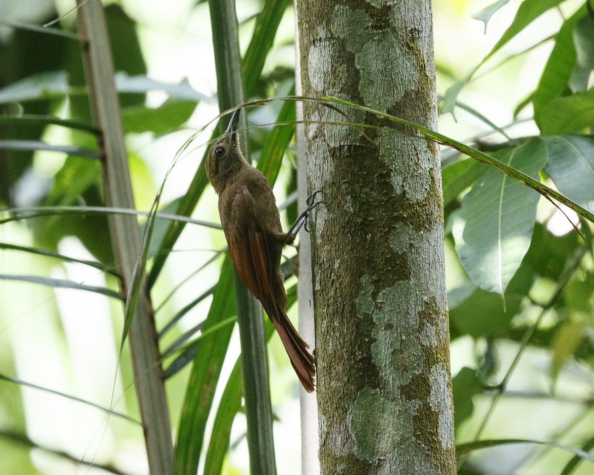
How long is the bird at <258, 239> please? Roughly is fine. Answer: Somewhere around 21 centimetres.
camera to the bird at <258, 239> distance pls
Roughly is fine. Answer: I'd estimate 63 centimetres.
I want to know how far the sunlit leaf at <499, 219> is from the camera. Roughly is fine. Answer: Estimated at 50 centimetres.
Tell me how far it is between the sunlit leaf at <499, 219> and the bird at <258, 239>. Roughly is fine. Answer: About 19 centimetres apart.
